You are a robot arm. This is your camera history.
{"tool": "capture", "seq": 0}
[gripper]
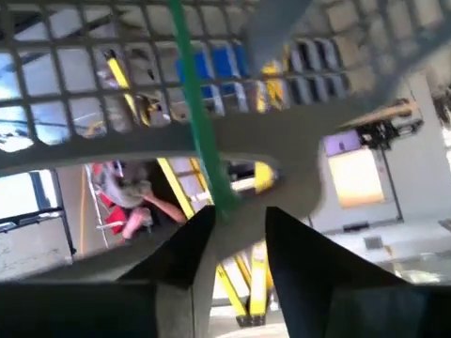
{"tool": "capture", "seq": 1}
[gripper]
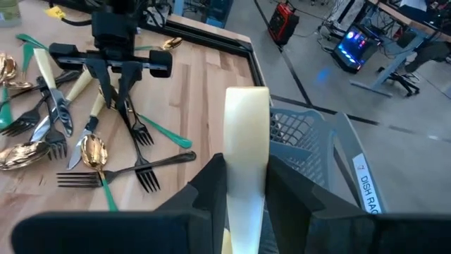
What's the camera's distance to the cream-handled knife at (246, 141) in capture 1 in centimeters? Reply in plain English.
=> The depth of the cream-handled knife at (246, 141) in capture 1 is 9.6 cm.
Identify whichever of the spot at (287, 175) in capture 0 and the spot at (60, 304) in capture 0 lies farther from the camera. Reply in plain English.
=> Ranking the spot at (287, 175) in capture 0 and the spot at (60, 304) in capture 0 by depth, the farther comes out as the spot at (287, 175) in capture 0.
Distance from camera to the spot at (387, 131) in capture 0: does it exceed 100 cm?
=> yes
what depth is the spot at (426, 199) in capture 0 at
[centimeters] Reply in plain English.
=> The image puts the spot at (426, 199) in capture 0 at a depth of 321.7 cm.
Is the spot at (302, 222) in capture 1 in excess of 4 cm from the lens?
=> yes
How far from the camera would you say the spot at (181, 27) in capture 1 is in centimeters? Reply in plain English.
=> The spot at (181, 27) in capture 1 is at a depth of 74.1 cm.
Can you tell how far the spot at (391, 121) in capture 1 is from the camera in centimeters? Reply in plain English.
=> From the look of it, the spot at (391, 121) in capture 1 is 256.9 cm from the camera.
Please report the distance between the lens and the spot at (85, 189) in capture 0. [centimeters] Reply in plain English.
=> Seen from the camera, the spot at (85, 189) in capture 0 lies at a depth of 338.5 cm.
